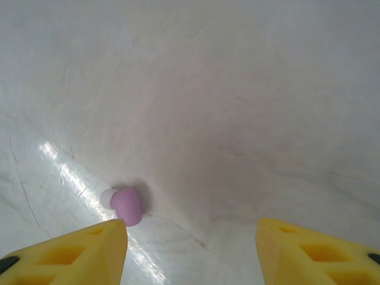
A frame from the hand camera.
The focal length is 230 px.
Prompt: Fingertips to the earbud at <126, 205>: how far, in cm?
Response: 5.8 centimeters

